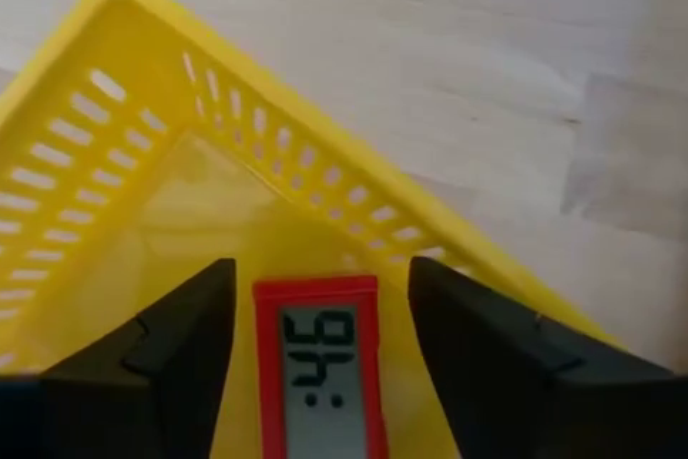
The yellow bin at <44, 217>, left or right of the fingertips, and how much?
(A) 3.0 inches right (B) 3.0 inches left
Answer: B
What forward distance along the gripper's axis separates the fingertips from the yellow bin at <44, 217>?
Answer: 0.8 inches
